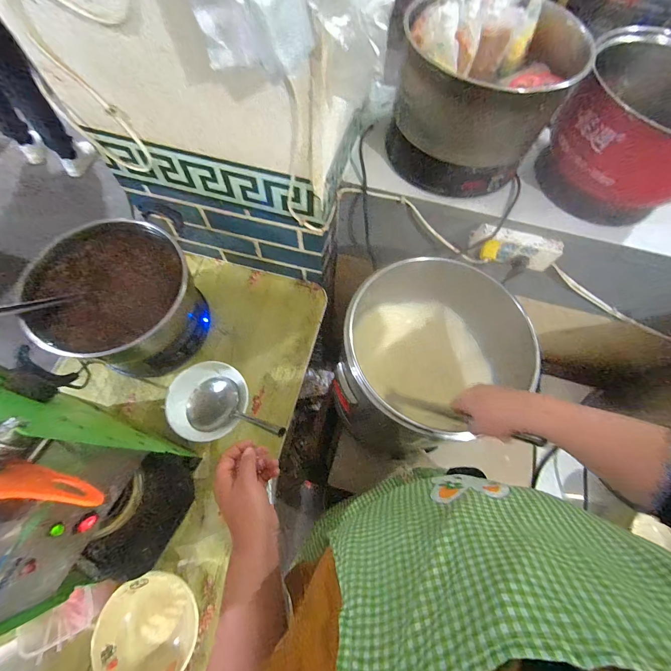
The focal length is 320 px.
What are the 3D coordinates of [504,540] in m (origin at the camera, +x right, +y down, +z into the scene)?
(0.121, 0.147, 0.228)

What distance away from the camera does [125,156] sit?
0.603 metres

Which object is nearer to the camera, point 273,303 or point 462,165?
point 462,165

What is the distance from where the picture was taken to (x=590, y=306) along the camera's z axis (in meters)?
0.853

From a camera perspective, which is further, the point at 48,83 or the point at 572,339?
the point at 572,339

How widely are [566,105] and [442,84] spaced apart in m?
0.279

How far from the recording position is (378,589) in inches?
9.43

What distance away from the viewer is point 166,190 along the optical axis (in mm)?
658

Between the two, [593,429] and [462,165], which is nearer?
[593,429]

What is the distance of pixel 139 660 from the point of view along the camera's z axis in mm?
520

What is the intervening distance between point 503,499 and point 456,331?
0.561m

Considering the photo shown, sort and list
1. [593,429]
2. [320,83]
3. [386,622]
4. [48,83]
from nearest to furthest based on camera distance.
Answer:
[386,622] < [593,429] < [320,83] < [48,83]

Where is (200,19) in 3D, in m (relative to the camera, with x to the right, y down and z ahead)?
(-0.140, -0.328, 0.329)

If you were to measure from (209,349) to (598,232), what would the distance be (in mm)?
894

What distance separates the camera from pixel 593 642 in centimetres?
15.7

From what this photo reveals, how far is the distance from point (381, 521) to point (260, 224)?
601 mm

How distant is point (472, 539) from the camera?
0.761ft

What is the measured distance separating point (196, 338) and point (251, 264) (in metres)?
0.254

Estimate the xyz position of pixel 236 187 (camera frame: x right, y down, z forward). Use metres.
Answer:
(-0.186, -0.279, 0.597)

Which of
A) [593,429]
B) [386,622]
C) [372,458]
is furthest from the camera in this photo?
[372,458]

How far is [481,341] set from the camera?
0.784 m

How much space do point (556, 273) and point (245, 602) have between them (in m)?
0.870

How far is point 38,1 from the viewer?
0.396 m
